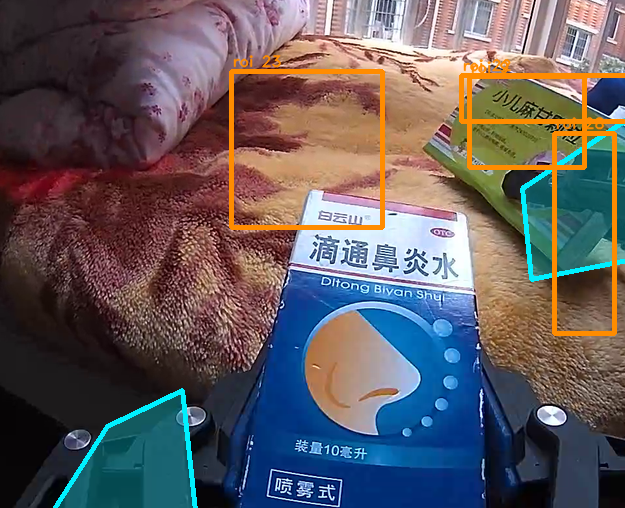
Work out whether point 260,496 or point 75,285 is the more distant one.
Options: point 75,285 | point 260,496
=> point 75,285
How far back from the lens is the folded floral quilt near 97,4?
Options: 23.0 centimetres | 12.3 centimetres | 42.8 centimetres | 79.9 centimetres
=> 23.0 centimetres
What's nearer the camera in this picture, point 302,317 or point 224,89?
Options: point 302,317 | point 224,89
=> point 302,317
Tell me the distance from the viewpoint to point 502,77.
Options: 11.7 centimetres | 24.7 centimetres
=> 24.7 centimetres
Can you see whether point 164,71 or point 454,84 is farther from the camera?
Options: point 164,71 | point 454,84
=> point 454,84
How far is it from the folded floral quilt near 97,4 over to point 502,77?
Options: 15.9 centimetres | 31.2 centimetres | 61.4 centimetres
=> 31.2 centimetres
